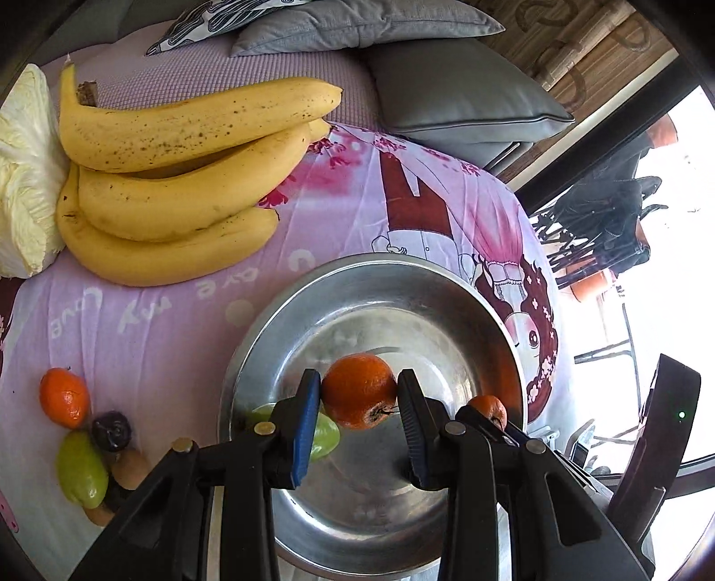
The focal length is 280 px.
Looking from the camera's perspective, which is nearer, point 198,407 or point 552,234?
point 198,407

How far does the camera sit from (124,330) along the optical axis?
0.129 m

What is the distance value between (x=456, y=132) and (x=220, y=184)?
32.7 centimetres

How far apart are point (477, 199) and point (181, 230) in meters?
0.326

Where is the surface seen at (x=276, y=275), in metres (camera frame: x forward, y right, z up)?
(0.182, -0.055, 0.022)

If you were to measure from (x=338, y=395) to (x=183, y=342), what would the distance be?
10.6cm

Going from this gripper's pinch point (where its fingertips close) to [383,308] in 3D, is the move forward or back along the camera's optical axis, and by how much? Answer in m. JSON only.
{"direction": "forward", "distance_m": 0.069}

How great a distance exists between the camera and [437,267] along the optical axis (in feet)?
0.638

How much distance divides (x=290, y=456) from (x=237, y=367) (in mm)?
71

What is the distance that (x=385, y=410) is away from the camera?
0.376 feet

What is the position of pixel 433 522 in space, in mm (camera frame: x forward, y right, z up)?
(159, 60, -168)

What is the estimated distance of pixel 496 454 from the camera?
0.231 feet

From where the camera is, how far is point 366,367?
0.114 metres

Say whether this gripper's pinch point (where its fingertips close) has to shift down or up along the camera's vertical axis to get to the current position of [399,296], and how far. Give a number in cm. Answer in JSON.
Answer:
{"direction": "up", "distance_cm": 4.3}

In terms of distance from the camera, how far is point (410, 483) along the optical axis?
0.558 ft

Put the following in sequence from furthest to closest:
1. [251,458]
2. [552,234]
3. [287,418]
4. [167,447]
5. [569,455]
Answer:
[552,234], [569,455], [167,447], [287,418], [251,458]

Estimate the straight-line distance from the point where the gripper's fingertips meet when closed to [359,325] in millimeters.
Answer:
65

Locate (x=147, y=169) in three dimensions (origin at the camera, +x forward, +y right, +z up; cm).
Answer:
(10.4, -11.6, 7.6)

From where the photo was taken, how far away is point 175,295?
0.499 ft

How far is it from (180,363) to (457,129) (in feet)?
1.315

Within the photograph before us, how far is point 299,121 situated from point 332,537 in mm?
261

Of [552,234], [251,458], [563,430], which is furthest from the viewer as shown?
[552,234]

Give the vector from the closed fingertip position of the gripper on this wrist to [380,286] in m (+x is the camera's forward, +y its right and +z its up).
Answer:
(0.059, 0.017, 0.049)

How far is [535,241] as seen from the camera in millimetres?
344

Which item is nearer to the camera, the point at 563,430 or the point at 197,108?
the point at 197,108

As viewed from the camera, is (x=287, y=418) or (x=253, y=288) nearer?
(x=287, y=418)

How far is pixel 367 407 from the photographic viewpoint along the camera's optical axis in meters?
0.108
